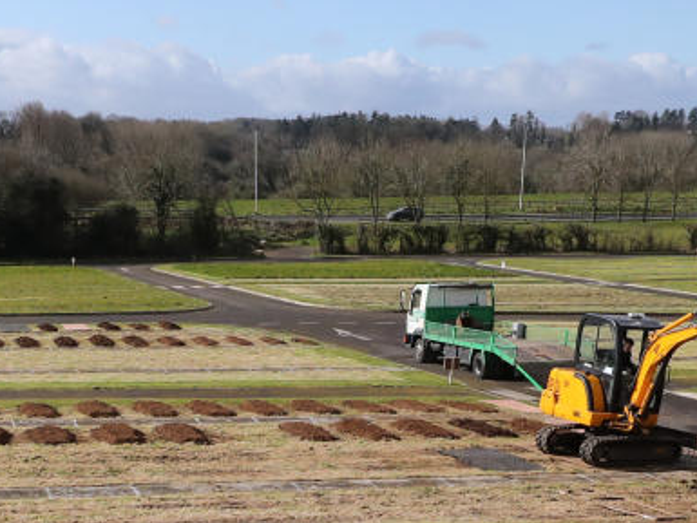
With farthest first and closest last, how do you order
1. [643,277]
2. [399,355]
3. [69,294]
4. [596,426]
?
1. [643,277]
2. [69,294]
3. [399,355]
4. [596,426]

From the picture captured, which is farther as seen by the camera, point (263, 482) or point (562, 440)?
point (562, 440)

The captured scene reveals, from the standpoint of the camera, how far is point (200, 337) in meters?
38.0

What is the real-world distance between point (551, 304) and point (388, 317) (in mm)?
11399

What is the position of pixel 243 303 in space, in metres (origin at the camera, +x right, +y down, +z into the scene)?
(-6.46, 2.50, 52.09)

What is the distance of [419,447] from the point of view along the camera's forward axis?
21.5 meters

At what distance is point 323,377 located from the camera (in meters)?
31.0

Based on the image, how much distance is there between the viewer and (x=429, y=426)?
23552 mm

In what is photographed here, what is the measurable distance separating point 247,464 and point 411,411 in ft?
25.2

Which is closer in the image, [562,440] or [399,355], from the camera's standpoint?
[562,440]

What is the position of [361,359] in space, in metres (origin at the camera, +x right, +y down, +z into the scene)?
(0.19, 3.82, 35.18)

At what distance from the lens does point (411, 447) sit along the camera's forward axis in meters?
21.5

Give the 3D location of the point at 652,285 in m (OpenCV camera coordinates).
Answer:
(20.13, 1.83, 68.14)

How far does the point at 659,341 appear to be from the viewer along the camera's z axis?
2052 centimetres

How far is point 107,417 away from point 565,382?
37.3 feet

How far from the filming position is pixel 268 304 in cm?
5156

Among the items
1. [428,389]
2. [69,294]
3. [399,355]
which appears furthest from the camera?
[69,294]

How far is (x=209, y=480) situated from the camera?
1777cm

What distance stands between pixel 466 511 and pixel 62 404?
12.5 metres

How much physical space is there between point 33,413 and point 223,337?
15974 millimetres

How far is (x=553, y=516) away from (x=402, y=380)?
46.8 feet

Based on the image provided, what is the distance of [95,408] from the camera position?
23.6 meters
